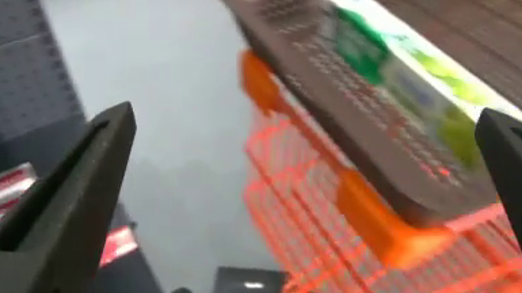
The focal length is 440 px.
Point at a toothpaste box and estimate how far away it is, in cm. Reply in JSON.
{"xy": [383, 49], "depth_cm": 38.1}
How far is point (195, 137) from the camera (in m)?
1.285
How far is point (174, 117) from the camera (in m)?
1.339
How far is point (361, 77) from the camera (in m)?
0.415
